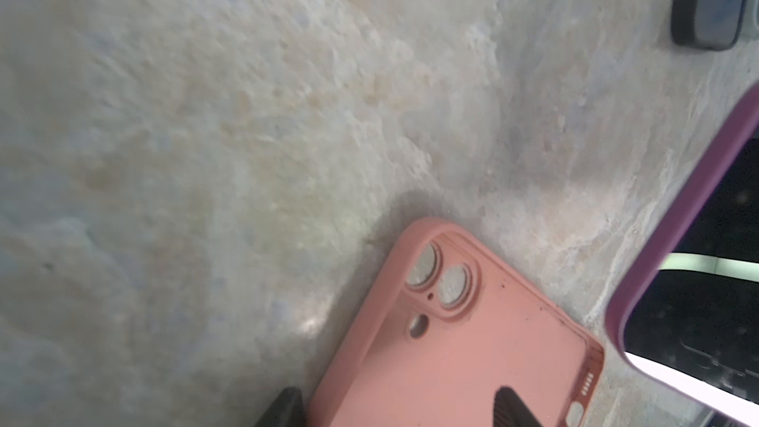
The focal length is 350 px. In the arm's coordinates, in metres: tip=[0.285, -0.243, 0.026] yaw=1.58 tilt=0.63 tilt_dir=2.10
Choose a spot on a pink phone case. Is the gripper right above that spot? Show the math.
Pink phone case: pixel (400, 411)
Going straight down, the gripper lands at: (366, 376)
Gap right in the image ~ 0.013 m
Gap up in the image ~ -0.017 m
Image right, in the arm's axes = (cos(yaw), sin(yaw)) = (cos(1.58), sin(1.58)) = (-0.009, 1.000)
Image up, in the arm's axes = (-sin(yaw), cos(yaw)) = (-1.000, -0.009)
Move = gap right * image right + gap up * image up = 0.013 * (-0.009, 1.000) + (-0.017) * (-1.000, -0.009) = (0.017, 0.013) m
New position = tip + move = (0.285, -0.243) + (0.017, 0.013) = (0.302, -0.230) m
Distance to move = sqrt(0.017**2 + 0.013**2) = 0.021 m
Lined up (within 0.02 m)? 0.021 >= 0.02, so no
